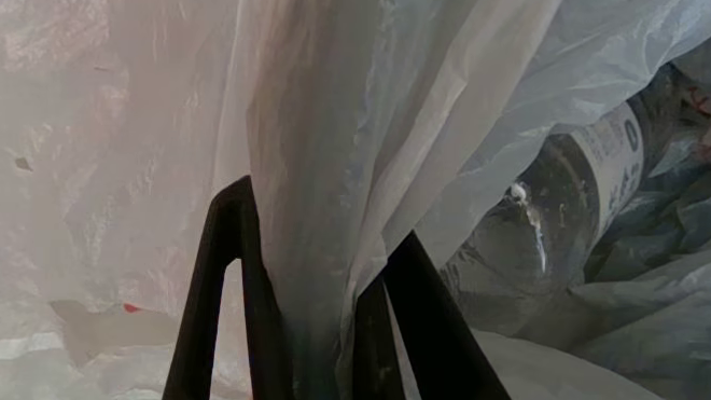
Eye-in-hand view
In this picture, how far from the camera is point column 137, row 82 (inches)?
Approximately 10.0 in.
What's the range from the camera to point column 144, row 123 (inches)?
Approximately 10.2 in.
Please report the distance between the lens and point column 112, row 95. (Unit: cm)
Approximately 25.3 cm.
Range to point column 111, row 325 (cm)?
Approximately 27.5 cm.
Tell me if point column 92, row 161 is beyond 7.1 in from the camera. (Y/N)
Y.
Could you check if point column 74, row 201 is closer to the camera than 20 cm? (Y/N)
N.
